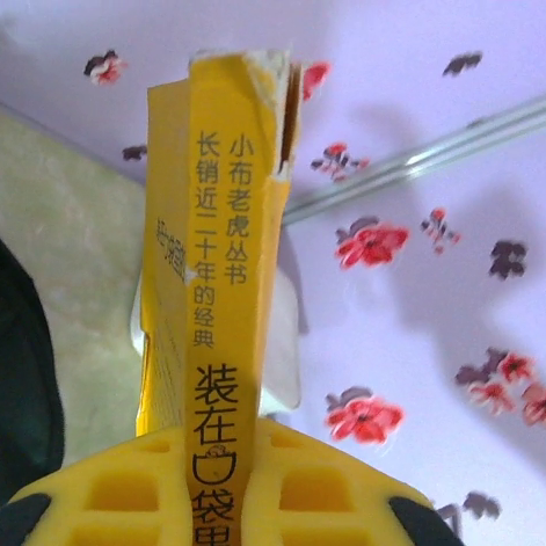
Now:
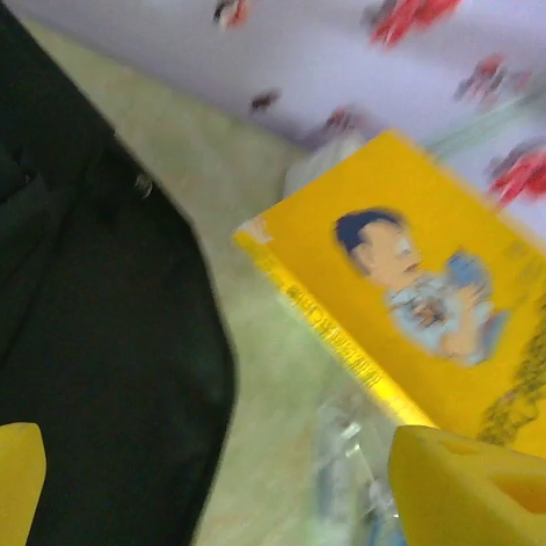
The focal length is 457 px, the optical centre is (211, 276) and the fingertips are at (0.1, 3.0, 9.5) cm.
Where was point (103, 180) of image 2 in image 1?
out of view
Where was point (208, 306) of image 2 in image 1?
[40, 369]
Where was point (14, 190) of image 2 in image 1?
out of view
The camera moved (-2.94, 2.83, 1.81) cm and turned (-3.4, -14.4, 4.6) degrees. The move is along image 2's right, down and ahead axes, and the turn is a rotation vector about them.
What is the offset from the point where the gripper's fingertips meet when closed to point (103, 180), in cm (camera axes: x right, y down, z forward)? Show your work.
Same point in image 1: out of view, so can't triangulate
Estimated depth ≈ 30.6 cm
Right of the camera = (x - centre x) × depth / focal length = (103 - 211) × 30.6 / 457 = -7.2 cm
Down from the camera = (y - centre y) × depth / focal length = (180 - 276) × 30.6 / 457 = -6.4 cm
Offset = (right, down, depth) - fingertips = (-7.2, -6.4, 30.6) - (0.1, 3.0, 9.5) = (-7.3, -9.4, 21.1) cm
Between the fingers? no
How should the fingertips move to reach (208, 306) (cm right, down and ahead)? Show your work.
Same point in image 1: (40, 369)
Lens distortion: small
Without the rotation = (40, 369) rotated by (3.4, 14.4, -4.6) degrees = (169, 345)
Disparity in x = 169 - 208 = -39 px
Pixels from centre = 169 - 211 = -42 px
Depth = (focal length × move right - pixels from centre × move ahead) / disparity = (457 × (-2.94) - (-42) × 1.81) / (-39) = (-1343.58 - (-76.02)) / (-39) = -1267.56 / (-39) = 32.5 cm
Right of the camera = (x - centre x) × depth / focal length = (208 - 211) × 32.5 / 457 = -0.2 cm
Down from the camera = (y - centre y) × depth / focal length = (306 - 276) × 32.5 / 457 = 2.1 cm
Offset = (right, down, depth) - fingertips = (-0.2, 2.1, 32.5) - (0.1, 3.0, 9.5) = (-0.3, -0.9, 23.0) cm
Between the fingers? no
